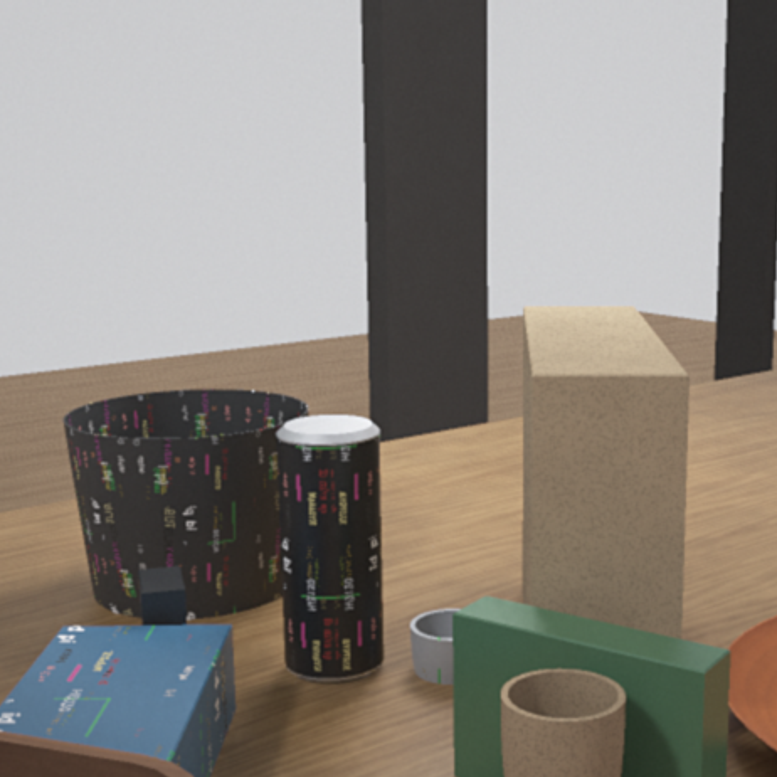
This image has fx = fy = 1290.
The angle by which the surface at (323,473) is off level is 90 degrees.
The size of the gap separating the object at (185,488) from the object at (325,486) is 6.8 centimeters.
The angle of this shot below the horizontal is 11 degrees.
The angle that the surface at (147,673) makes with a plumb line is 90 degrees.
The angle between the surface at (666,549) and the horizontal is 90 degrees.
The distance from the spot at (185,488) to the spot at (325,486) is 13.1 centimeters.
